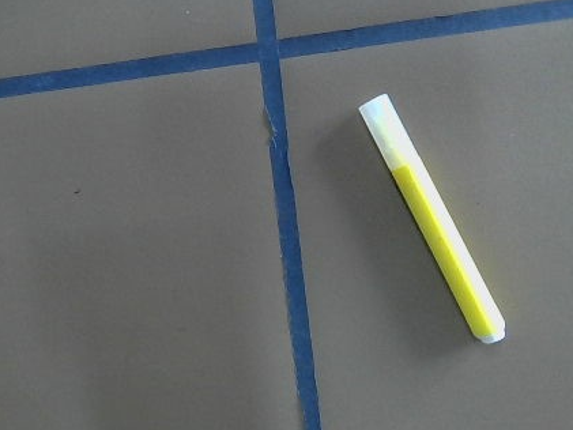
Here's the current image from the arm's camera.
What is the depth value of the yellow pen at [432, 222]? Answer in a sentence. The depth of the yellow pen at [432, 222] is 0.311 meters.
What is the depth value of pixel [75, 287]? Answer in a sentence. The depth of pixel [75, 287] is 0.332 meters.
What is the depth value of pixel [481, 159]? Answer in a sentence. The depth of pixel [481, 159] is 0.318 meters.
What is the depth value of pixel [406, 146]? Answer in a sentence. The depth of pixel [406, 146] is 0.310 meters.
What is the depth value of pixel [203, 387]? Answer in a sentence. The depth of pixel [203, 387] is 0.332 meters.
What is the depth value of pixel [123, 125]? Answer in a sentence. The depth of pixel [123, 125] is 0.326 meters.
